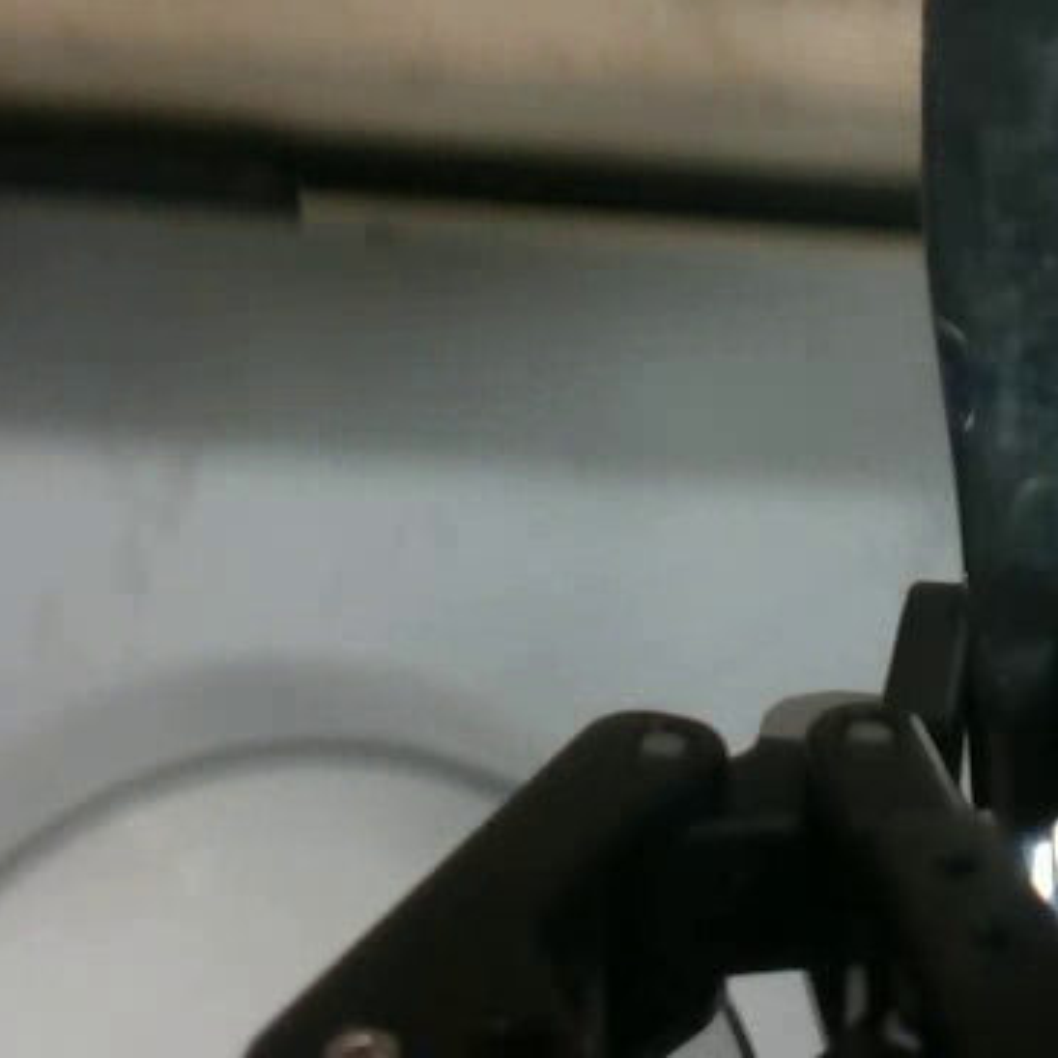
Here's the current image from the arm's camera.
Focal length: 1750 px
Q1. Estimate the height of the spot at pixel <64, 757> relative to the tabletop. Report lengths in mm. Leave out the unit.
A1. 0

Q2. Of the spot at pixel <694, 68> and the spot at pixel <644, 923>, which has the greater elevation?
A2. spot at pixel <644, 923>

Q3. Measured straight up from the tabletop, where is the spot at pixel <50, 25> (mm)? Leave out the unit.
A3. 87

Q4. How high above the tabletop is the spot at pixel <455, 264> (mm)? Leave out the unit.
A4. 0

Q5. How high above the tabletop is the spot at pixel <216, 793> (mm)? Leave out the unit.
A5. 20

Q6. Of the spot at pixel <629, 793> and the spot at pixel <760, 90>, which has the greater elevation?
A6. spot at pixel <629, 793>

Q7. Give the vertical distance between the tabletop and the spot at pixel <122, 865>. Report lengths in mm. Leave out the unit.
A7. 16

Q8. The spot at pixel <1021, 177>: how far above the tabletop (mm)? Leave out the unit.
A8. 210

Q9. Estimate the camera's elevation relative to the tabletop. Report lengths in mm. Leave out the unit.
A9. 368

